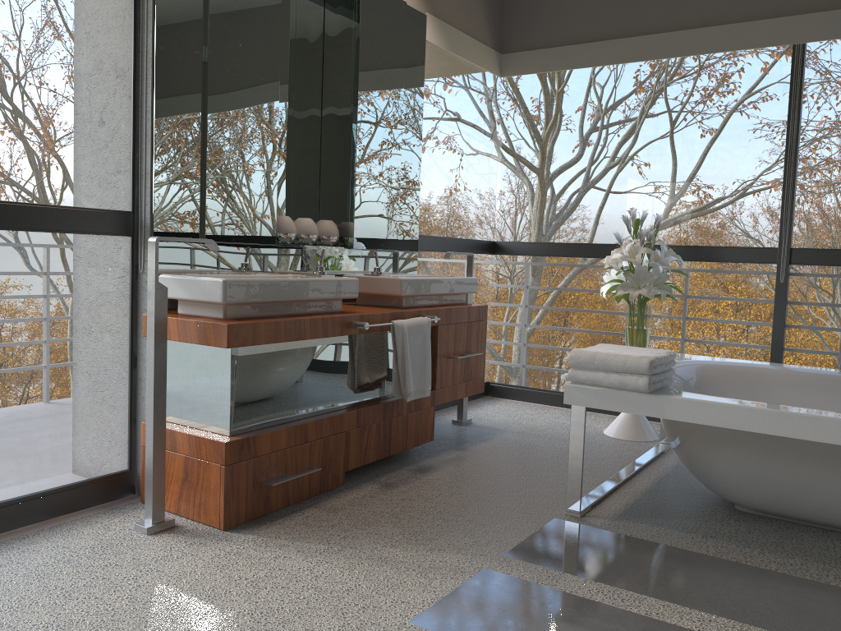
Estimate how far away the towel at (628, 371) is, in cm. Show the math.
Opposite edges: (568, 362), (673, 373)
Real size ≈ 40.2 cm
Size in the image = √((673 − 568)² + (373 − 362)²) = 106 px
Focal length ≈ 730 px
Distance = focal length × real size / size in the image = 730 × 40.2 / 106 = 276.8 cm
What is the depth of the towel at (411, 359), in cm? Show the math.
Opposite edges: (411, 318), (411, 400)
Real size ≈ 36.4 cm
Size in the image = 400 − 318 = 82 px
Distance = focal length × real size / size in the image = 730 × 36.4 / 82 = 324.0 cm
